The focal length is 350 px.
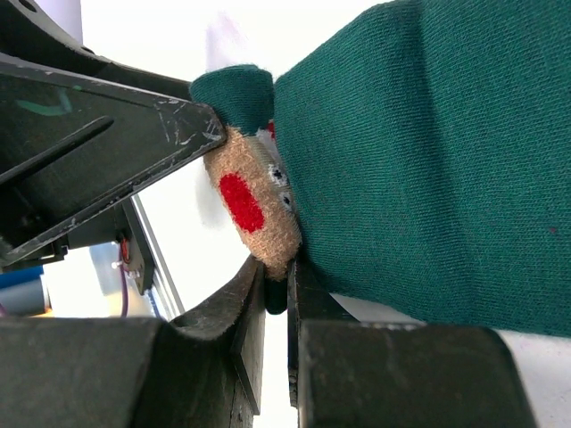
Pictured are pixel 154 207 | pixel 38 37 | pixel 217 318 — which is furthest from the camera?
pixel 154 207

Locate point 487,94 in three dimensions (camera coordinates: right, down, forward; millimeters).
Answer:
(42, -26, 76)

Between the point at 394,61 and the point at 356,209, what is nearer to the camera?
the point at 394,61

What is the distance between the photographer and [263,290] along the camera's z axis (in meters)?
0.096

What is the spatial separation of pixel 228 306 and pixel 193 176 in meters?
0.167

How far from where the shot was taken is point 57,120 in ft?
0.369

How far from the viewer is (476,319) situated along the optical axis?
88 millimetres

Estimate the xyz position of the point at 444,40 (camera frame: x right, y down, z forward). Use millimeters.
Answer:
(35, -39, 80)

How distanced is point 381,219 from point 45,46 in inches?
6.19

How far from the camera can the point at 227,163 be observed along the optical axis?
0.123 m

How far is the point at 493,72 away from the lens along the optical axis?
0.241ft

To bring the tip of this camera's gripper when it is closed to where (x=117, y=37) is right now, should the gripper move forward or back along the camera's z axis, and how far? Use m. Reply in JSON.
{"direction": "forward", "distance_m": 0.176}

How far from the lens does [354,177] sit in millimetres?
105

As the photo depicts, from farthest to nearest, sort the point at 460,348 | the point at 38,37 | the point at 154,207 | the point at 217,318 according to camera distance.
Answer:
the point at 154,207, the point at 38,37, the point at 217,318, the point at 460,348

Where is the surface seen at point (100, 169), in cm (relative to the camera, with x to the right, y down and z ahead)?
(-6.6, -1.4, 11.9)

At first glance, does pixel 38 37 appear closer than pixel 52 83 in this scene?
No

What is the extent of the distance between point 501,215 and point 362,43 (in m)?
0.055

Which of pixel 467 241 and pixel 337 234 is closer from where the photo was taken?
pixel 467 241

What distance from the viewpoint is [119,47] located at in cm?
32.9

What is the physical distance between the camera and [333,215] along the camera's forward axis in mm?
115

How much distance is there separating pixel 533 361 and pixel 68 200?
0.482 ft

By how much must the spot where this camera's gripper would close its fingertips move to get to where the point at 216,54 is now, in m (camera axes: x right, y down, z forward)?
(-0.034, -0.099, 0.029)

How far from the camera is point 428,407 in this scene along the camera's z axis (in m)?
0.029

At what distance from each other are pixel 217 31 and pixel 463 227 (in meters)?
0.151

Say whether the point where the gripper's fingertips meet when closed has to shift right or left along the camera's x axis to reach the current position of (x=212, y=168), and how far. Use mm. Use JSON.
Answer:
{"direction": "left", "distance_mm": 24}

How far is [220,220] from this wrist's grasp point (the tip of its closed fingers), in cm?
7.5

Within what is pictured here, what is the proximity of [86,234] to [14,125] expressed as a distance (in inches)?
12.14
